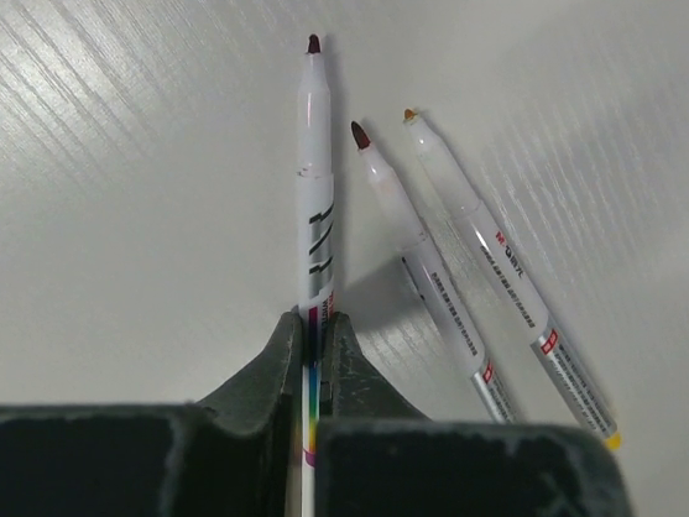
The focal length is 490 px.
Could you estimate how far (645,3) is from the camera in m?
0.113

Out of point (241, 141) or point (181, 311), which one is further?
point (181, 311)

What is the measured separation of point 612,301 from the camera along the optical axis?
0.145 meters

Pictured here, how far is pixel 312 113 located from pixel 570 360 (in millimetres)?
106

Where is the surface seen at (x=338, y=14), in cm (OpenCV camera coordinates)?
(-0.1, -5.7, 11.4)

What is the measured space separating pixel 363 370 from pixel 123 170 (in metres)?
0.084

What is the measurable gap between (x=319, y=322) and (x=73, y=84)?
0.087 m

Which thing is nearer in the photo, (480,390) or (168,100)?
(168,100)

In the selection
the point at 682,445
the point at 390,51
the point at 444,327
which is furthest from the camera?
the point at 682,445

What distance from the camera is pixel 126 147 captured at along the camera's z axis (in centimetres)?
12.6

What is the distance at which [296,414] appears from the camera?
77 mm

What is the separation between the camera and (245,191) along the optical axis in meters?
0.131

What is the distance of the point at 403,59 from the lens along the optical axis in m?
0.118

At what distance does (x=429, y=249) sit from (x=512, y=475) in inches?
4.07

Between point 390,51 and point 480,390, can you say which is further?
point 480,390

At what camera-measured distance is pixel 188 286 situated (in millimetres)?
142

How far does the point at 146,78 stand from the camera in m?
0.119

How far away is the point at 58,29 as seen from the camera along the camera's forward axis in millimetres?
115

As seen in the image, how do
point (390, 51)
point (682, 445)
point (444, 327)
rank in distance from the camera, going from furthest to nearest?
1. point (682, 445)
2. point (444, 327)
3. point (390, 51)

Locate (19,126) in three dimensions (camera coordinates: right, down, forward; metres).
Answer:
(-0.084, -0.034, 0.124)

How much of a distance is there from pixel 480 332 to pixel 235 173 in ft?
0.282

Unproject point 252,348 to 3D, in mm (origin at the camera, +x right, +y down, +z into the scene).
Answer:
(-29, 28, 151)
